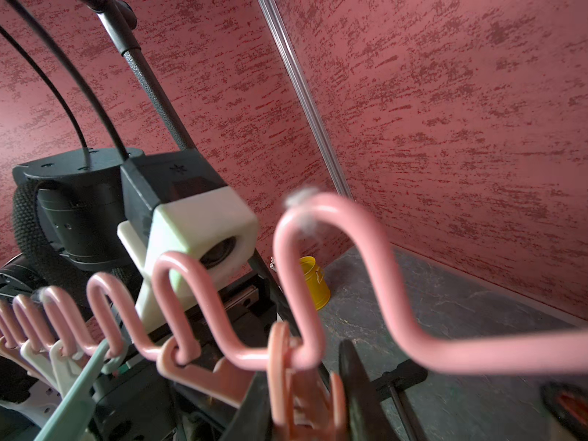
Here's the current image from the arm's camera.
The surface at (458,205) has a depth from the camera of 487 millimetres.
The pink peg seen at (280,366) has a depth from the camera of 61 millimetres.
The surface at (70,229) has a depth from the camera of 158 millimetres.
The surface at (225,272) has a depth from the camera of 109 millimetres.
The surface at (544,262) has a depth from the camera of 393 millimetres.
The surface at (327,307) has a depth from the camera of 696 millimetres.
